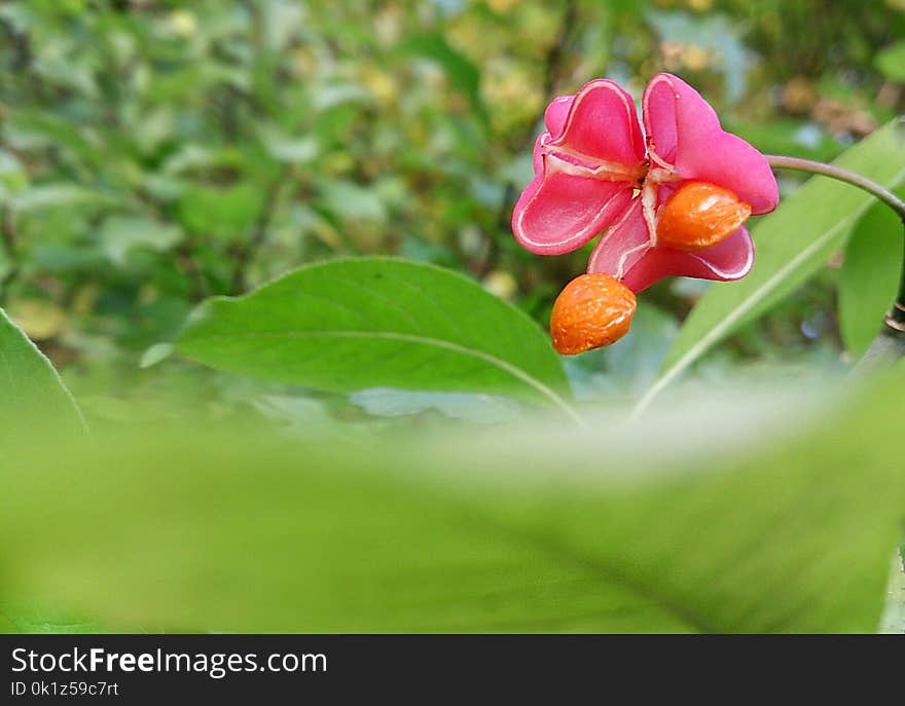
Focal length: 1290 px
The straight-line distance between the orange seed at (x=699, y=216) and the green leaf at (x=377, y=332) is 27 mm.
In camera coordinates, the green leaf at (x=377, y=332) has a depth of 99 mm.
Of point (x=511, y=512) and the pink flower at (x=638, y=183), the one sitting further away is the pink flower at (x=638, y=183).
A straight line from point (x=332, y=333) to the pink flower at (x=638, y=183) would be 25 mm long.
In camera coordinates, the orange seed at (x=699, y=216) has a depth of 84 mm.
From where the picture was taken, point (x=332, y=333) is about 97 mm away.
